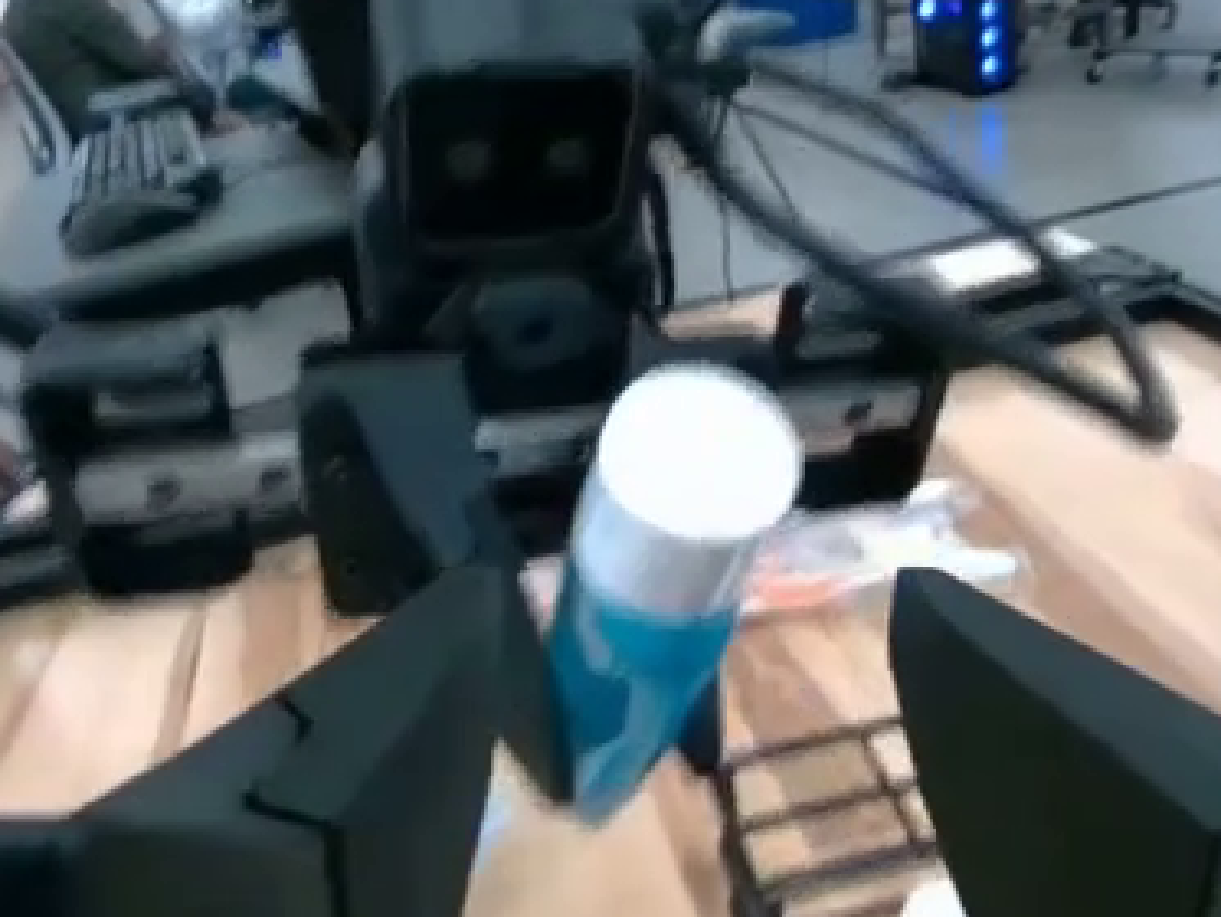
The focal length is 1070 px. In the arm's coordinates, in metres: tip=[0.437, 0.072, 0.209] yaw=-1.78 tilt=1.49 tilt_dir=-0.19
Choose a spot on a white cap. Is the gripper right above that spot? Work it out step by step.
White cap: at (702, 456)
Spot straight below the gripper: below the picture
Offset right in the picture ≈ 0.003 m
Offset up in the picture ≈ 0.016 m
Picture right, in the arm's axes = (cos(yaw), sin(yaw)) = (cos(-1.78), sin(-1.78)) = (-0.208, -0.978)
Picture up, in the arm's axes = (-sin(yaw), cos(yaw)) = (0.978, -0.208)
Move = offset right × picture right + offset up × picture up = 0.003 × (-0.208, -0.978) + 0.016 × (0.978, -0.208) = (0.015, -0.006) m
Target = tip + move = (0.437, 0.072) + (0.015, -0.006) = (0.452, 0.066) m
Distance to move = √(0.015² + (-0.006)²) = 0.016 m
Lined up (within 0.02 m)? 0.016 < 0.02, so yes
